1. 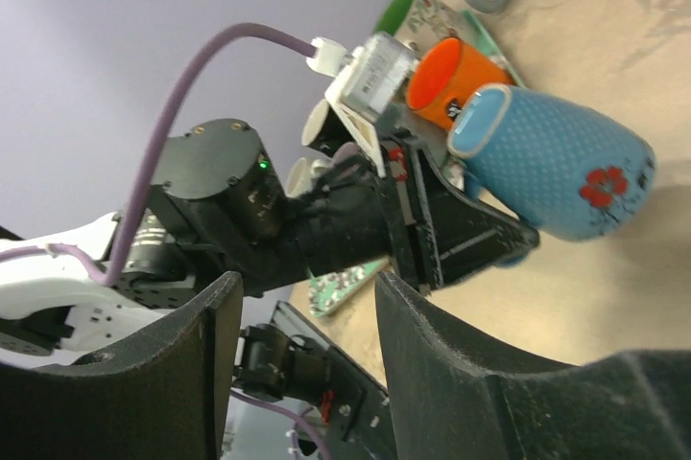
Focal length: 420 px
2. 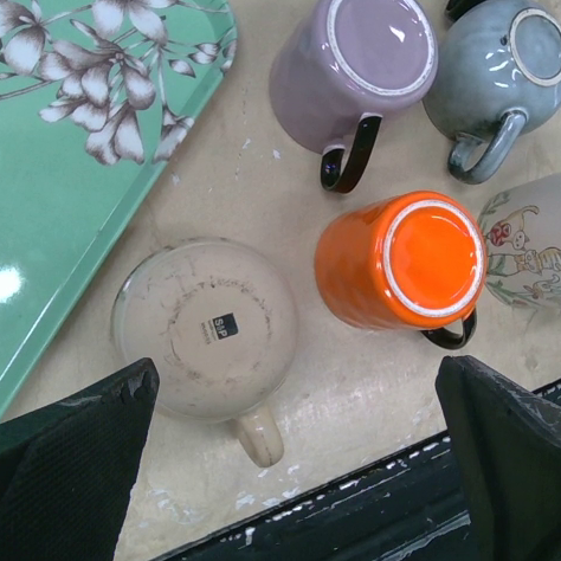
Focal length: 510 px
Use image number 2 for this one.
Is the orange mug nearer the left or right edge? right
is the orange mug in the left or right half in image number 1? right
